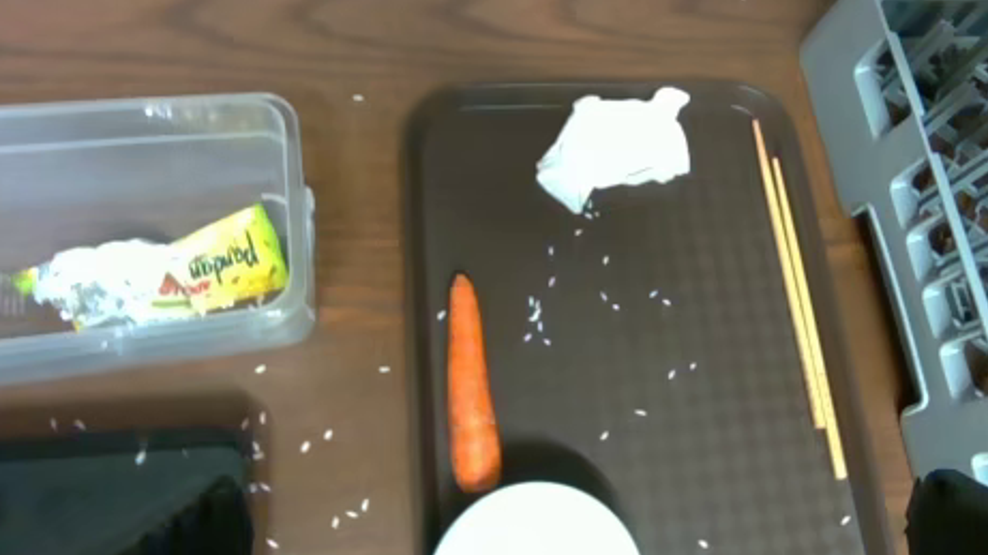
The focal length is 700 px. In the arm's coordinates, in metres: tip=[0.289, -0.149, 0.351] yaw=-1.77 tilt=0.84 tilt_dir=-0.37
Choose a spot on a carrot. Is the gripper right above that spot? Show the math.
Carrot: pixel (474, 433)
Where the gripper would land: (471, 523)
Gap right in the image ~ 0.000 m
Gap up in the image ~ 0.051 m
Image right, in the arm's axes = (cos(yaw), sin(yaw)) = (cos(-1.77), sin(-1.77)) = (-0.198, -0.980)
Image up, in the arm's axes = (-sin(yaw), cos(yaw)) = (0.980, -0.198)
Move = gap right * image right + gap up * image up = 0.000 * (-0.198, -0.980) + 0.051 * (0.980, -0.198) = (0.050, -0.010) m
New position = tip + move = (0.289, -0.149) + (0.050, -0.010) = (0.339, -0.159) m
Length of the move = sqrt(0.050**2 + (-0.010)**2) = 0.051 m
Lined up (within 0.02 m)? 0.051 >= 0.02, so no
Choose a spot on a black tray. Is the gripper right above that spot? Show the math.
Black tray: pixel (712, 474)
Where the gripper would land: (471, 523)
Gap right in the image ~ 0.157 m
Gap up in the image ~ 0.032 m
Image right, in the arm's axes = (cos(yaw), sin(yaw)) = (cos(-1.77), sin(-1.77)) = (-0.198, -0.980)
Image up, in the arm's axes = (-sin(yaw), cos(yaw)) = (0.980, -0.198)
Move = gap right * image right + gap up * image up = 0.157 * (-0.198, -0.980) + 0.032 * (0.980, -0.198) = (0.000, -0.160) m
New position = tip + move = (0.289, -0.149) + (0.000, -0.160) = (0.289, -0.309) m
Length of the move = sqrt(0.000**2 + (-0.160)**2) = 0.160 m
Lined up (within 0.02 m)? 0.160 >= 0.02, so no
